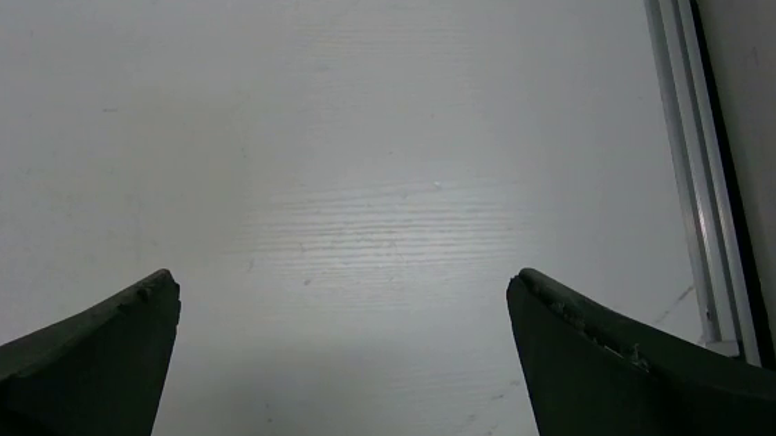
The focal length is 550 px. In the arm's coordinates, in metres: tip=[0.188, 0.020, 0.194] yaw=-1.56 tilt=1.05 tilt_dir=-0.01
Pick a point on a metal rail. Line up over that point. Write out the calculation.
Metal rail: at (695, 136)
Going straight down, the gripper lands at: (325, 306)
Offset right in the image ≈ 0.275 m
Offset up in the image ≈ 0.121 m
Image right, in the arm's axes = (cos(yaw), sin(yaw)) = (cos(-1.56), sin(-1.56)) = (0.011, -1.000)
Image up, in the arm's axes = (-sin(yaw), cos(yaw)) = (1.000, 0.011)
Move = offset right * image right + offset up * image up = 0.275 * (0.011, -1.000) + 0.121 * (1.000, 0.011) = (0.124, -0.274) m
Target = tip + move = (0.188, 0.020) + (0.124, -0.274) = (0.312, -0.254) m
Length of the move = sqrt(0.124^2 + (-0.274)^2) = 0.301 m
Lined up before moving (within 0.02 m)? 0.301 >= 0.02, so no
